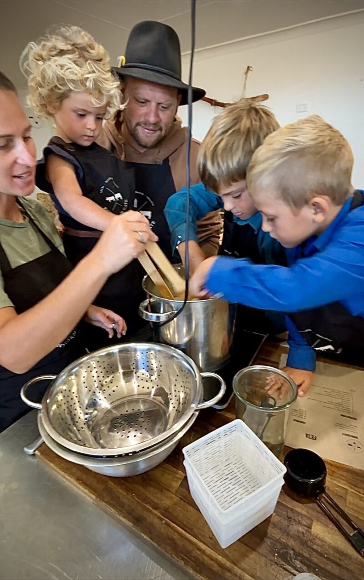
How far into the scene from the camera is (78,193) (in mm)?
854

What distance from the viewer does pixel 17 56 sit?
3039mm

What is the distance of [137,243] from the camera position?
1.94ft

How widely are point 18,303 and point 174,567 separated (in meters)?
0.54

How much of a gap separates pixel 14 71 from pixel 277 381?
13.4ft

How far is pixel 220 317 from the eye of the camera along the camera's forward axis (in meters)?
0.66

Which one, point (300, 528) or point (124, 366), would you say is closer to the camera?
point (300, 528)

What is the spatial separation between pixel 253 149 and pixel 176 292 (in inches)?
13.3

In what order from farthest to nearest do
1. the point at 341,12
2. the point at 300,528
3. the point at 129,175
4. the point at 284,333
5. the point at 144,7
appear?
the point at 341,12 > the point at 144,7 > the point at 129,175 > the point at 284,333 > the point at 300,528

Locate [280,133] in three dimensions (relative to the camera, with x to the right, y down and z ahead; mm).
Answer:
(181, -286, 616)

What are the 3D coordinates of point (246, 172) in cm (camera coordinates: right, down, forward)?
(13, -24, 69)

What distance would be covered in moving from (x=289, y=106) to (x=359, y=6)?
3.13 ft

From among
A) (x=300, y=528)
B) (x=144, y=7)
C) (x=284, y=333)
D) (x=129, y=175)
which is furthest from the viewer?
(x=144, y=7)

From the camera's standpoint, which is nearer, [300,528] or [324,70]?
[300,528]

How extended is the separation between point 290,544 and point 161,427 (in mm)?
245

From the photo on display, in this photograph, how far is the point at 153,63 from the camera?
1.00 m

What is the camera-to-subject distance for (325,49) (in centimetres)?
314

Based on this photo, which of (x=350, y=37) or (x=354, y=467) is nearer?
(x=354, y=467)

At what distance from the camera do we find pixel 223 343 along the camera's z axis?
69cm

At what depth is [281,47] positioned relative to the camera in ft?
10.9

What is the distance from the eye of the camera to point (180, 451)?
556 mm

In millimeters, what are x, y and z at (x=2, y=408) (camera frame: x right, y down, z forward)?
(-383, 253, 716)

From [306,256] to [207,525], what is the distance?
1.72ft
